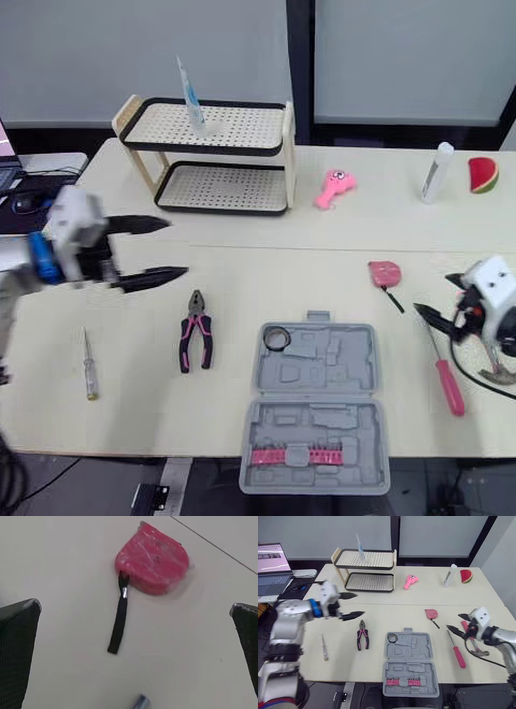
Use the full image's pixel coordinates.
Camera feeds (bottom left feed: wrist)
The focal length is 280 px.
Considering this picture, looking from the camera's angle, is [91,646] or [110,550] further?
[110,550]

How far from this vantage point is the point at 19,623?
79 millimetres

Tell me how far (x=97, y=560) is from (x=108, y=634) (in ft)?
0.23

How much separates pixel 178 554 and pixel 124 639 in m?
0.09

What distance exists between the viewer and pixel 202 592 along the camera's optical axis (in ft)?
0.83

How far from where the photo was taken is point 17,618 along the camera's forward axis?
3.06 inches

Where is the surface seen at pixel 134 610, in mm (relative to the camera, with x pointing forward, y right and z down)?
(231, 4, -2)

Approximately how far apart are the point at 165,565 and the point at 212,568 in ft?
0.18

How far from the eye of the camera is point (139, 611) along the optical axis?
0.23 meters

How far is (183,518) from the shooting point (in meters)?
0.30

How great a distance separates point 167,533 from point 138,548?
0.06m

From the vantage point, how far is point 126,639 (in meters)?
0.22

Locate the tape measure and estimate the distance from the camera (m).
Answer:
[151, 566], 0.239 m

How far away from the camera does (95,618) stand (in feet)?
0.72

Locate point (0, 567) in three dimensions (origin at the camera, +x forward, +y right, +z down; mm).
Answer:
(220, -103, -36)

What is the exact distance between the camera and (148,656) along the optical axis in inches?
8.41
